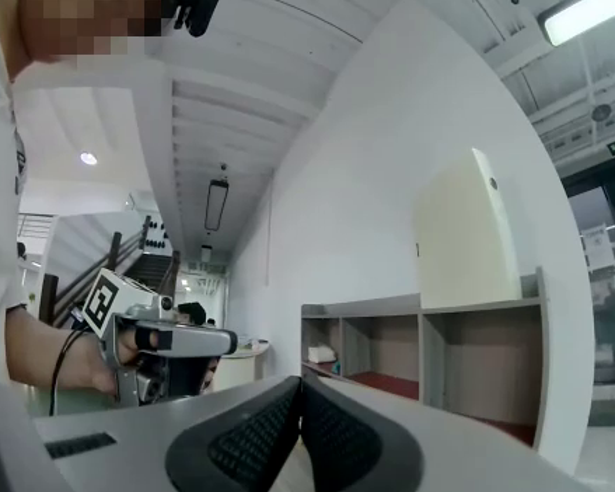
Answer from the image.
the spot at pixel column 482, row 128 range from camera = 0.47 m
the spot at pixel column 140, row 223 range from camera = 5.23 m
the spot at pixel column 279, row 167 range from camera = 2.23 m
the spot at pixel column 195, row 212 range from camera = 3.18 m
